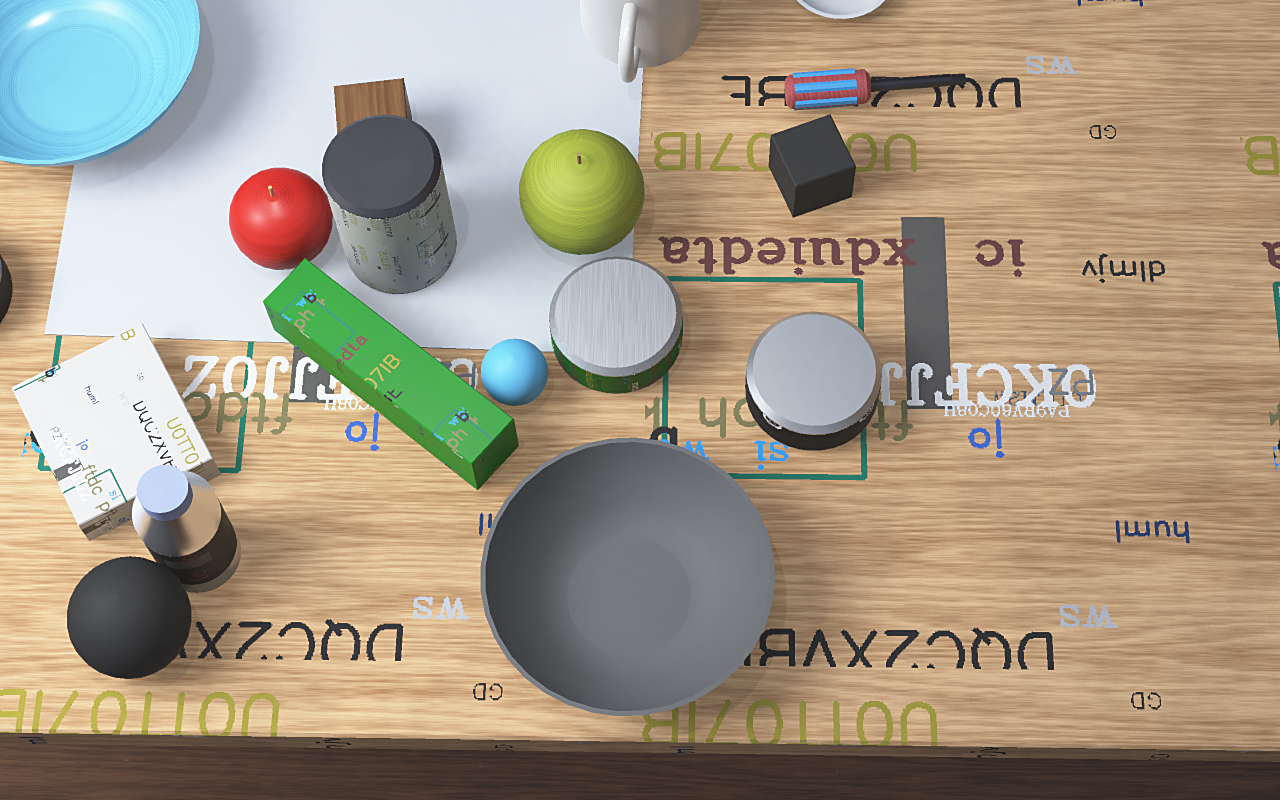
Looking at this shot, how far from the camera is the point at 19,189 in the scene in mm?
1486

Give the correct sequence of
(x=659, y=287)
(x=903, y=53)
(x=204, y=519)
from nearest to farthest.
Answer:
(x=204, y=519), (x=659, y=287), (x=903, y=53)

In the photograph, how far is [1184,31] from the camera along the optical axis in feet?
4.982

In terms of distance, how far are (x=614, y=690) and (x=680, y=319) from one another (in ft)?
0.795

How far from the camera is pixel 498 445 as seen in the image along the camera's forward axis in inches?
53.80

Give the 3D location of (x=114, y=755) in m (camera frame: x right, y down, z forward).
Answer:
(-0.467, 0.316, 1.960)

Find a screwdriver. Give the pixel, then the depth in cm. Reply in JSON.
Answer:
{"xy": [852, 87], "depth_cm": 147.8}

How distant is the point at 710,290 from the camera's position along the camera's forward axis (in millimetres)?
1444

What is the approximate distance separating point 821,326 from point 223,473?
390 mm

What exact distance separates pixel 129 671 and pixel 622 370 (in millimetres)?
350

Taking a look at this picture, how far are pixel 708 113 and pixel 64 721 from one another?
0.578m

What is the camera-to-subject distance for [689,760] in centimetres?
194.8

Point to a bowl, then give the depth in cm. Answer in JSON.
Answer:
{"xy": [627, 576], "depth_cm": 136.0}

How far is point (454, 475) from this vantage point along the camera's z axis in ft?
4.573

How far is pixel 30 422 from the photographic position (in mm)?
1384

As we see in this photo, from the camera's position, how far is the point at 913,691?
1.330 m

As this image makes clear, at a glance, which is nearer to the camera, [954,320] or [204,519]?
[204,519]

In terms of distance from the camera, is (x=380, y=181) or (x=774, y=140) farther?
(x=774, y=140)

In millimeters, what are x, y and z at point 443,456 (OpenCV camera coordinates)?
(-123, 35, 1381)
